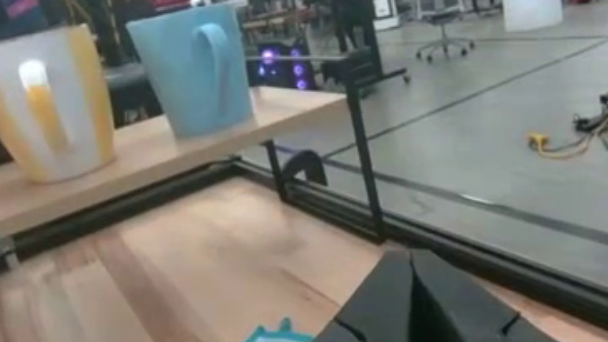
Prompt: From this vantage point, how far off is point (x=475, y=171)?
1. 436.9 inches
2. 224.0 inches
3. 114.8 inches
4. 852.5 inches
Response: 3

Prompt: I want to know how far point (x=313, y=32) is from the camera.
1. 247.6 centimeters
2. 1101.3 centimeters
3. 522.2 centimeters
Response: 3

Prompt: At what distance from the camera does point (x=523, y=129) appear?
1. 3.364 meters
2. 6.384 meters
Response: 1

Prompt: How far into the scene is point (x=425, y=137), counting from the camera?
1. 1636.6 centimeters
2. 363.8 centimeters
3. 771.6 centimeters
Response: 2

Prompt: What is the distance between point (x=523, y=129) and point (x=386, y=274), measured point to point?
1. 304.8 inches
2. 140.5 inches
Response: 2

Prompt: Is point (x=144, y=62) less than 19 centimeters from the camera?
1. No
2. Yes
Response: 1

